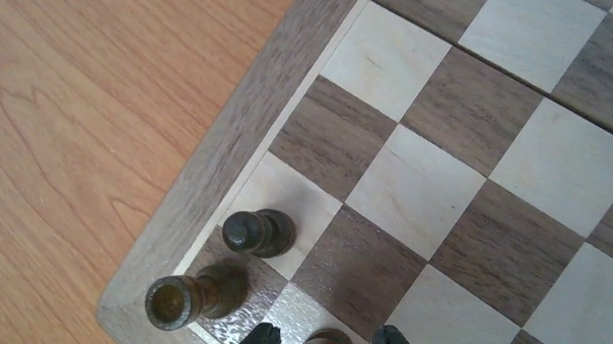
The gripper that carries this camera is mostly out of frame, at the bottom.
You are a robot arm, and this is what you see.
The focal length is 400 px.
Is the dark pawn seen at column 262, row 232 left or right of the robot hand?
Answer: left
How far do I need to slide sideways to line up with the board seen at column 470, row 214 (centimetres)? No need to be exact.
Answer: 4 to the right
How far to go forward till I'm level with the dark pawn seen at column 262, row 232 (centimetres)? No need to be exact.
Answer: 2
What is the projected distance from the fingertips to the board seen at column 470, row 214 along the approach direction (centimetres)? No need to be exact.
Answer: 3
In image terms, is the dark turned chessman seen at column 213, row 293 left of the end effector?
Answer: Yes.
